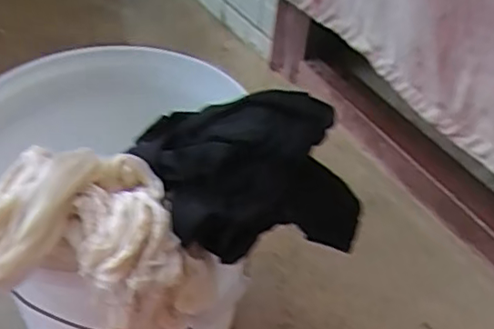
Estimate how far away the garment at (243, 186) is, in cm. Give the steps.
Edges: (128, 150), (350, 248)
True size ≈ 17.7 cm
Size in the image = √((350 - 128)² + (248 - 150)²) = 243 px
Focal length ≈ 560 px
Distance from the camera = focal length · true size / size in the image = 560 · 17.7 / 243 = 40.8 cm
